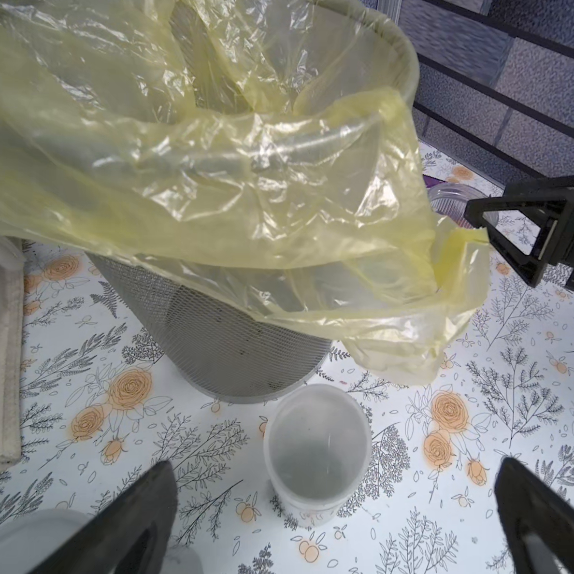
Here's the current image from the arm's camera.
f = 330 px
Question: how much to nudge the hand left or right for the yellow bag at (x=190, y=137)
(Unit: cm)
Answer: 4.4 cm to the left

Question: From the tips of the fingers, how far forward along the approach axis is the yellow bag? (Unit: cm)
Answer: 4.7 cm

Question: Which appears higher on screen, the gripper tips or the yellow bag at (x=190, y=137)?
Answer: the yellow bag at (x=190, y=137)

